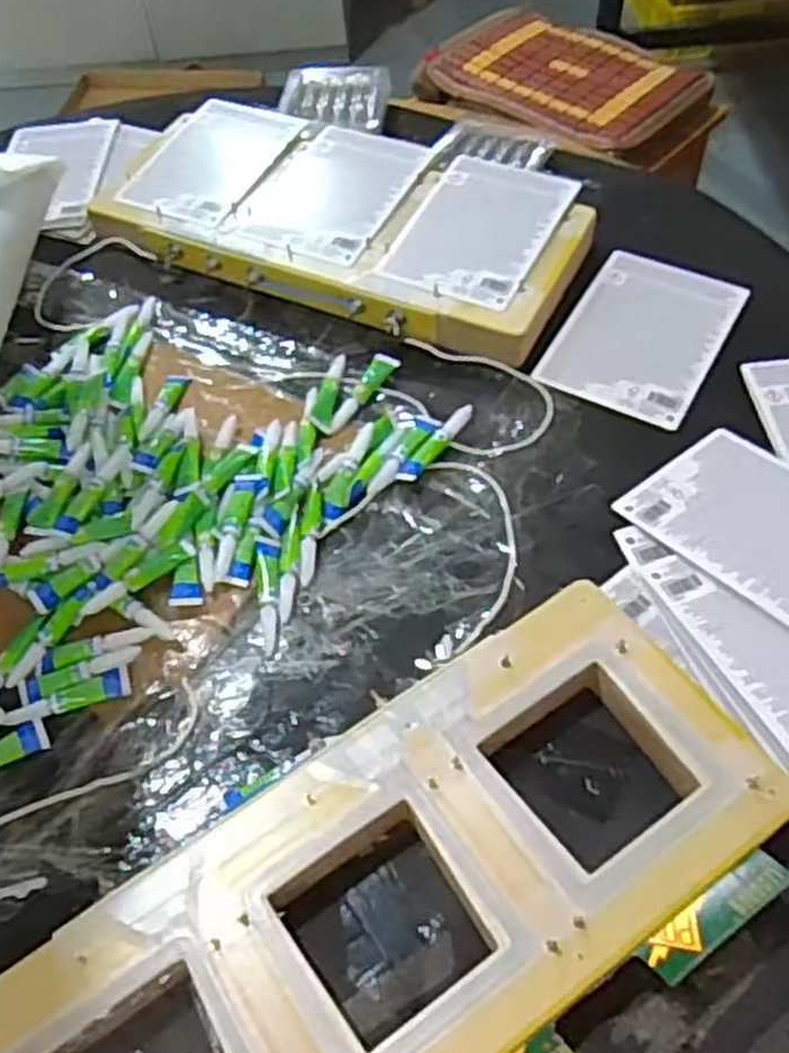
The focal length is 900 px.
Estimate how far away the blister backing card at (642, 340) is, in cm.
71.6
